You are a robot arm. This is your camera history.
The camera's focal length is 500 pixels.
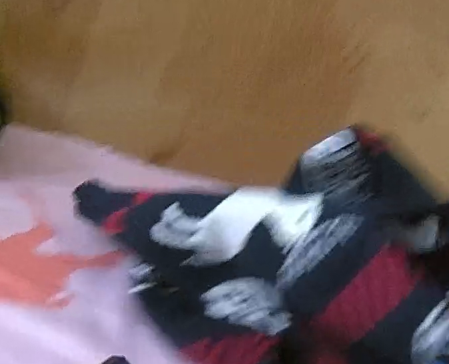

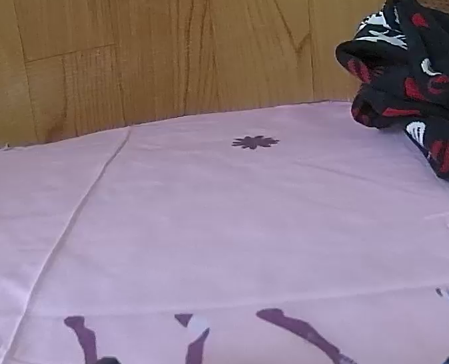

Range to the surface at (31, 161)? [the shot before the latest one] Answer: about 385 mm
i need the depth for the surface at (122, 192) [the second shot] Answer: about 314 mm
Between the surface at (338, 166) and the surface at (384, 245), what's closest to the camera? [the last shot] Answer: the surface at (384, 245)
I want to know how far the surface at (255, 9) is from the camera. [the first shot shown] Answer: about 460 mm
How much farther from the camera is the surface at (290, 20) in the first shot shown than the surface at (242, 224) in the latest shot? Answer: 203 mm
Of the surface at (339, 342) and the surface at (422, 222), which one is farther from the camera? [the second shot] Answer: the surface at (422, 222)
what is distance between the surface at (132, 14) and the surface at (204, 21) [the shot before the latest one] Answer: about 70 mm
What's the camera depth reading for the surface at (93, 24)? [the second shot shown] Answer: about 430 mm
